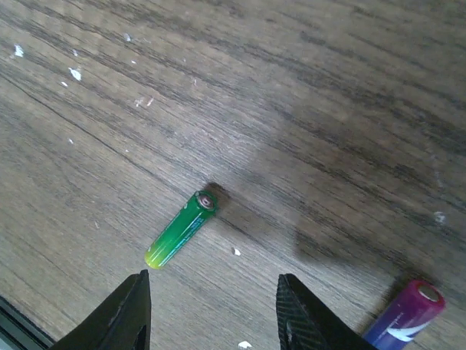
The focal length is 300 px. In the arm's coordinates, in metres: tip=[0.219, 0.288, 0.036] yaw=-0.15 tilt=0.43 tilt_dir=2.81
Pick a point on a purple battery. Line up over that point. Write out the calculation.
Purple battery: at (418, 303)
Going straight down, the gripper lands at: (250, 255)
Gap right in the image: about 0.054 m
Gap up in the image: about 0.003 m
Image right, in the arm's axes = (cos(yaw), sin(yaw)) = (cos(-0.15), sin(-0.15)) = (0.989, -0.149)
Image up, in the arm's axes = (-sin(yaw), cos(yaw)) = (0.149, 0.989)
Move = gap right * image right + gap up * image up = 0.054 * (0.989, -0.149) + 0.003 * (0.149, 0.989) = (0.054, -0.005) m
New position = tip + move = (0.219, 0.288) + (0.054, -0.005) = (0.273, 0.283) m
Distance to move = sqrt(0.054^2 + (-0.005)^2) = 0.054 m
Lined up already (within 0.02 m)? 0.054 >= 0.02, so no
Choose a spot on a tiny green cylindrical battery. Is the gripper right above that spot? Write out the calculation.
Tiny green cylindrical battery: at (201, 207)
Going straight down, the gripper lands at: (250, 255)
Gap right in the image: about -0.015 m
Gap up in the image: about 0.021 m
Image right, in the arm's axes = (cos(yaw), sin(yaw)) = (cos(-0.15), sin(-0.15)) = (0.989, -0.149)
Image up, in the arm's axes = (-sin(yaw), cos(yaw)) = (0.149, 0.989)
Move = gap right * image right + gap up * image up = -0.015 * (0.989, -0.149) + 0.021 * (0.149, 0.989) = (-0.012, 0.023) m
New position = tip + move = (0.219, 0.288) + (-0.012, 0.023) = (0.207, 0.311) m
Distance to move = sqrt((-0.012)^2 + 0.023^2) = 0.026 m
Lined up (within 0.02 m)? 0.026 >= 0.02, so no
